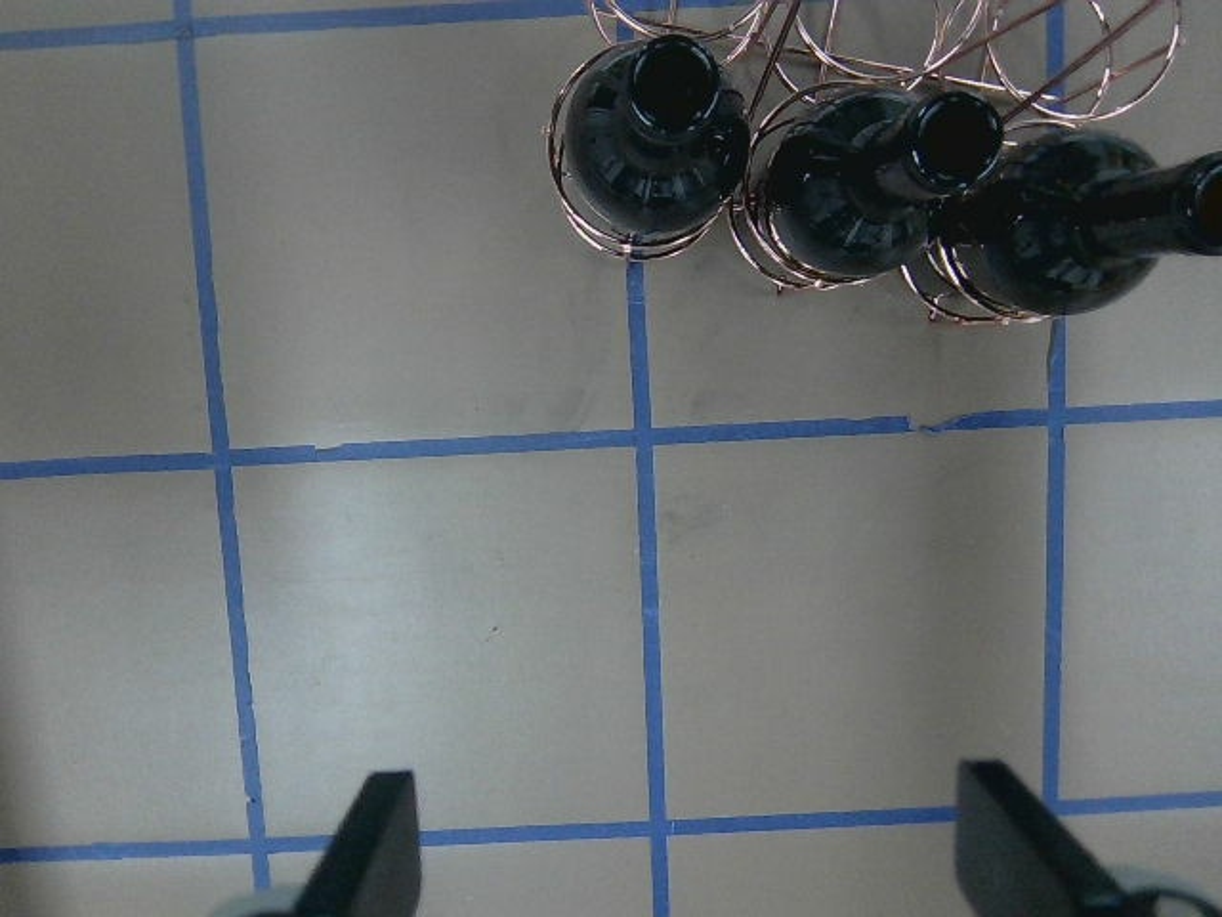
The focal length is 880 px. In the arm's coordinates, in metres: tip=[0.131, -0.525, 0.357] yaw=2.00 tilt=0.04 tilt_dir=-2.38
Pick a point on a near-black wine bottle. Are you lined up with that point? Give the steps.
Near-black wine bottle: at (1075, 218)
Where the gripper would land: (645, 523)
Gap right in the image ≈ 0.151 m
Gap up in the image ≈ 0.132 m
Image right, in the arm's axes = (cos(yaw), sin(yaw)) = (cos(2.00), sin(2.00)) = (-0.416, 0.909)
Image up, in the arm's axes = (-sin(yaw), cos(yaw)) = (-0.909, -0.416)
Move = gap right × image right + gap up × image up = 0.151 × (-0.416, 0.909) + 0.132 × (-0.909, -0.416) = (-0.183, 0.082) m
Target = tip + move = (0.131, -0.525) + (-0.183, 0.082) = (-0.052, -0.443) m
Distance to move = √((-0.183)² + 0.082²) = 0.201 m
Lined up (within 0.02 m)? 0.201 ≥ 0.02, so no
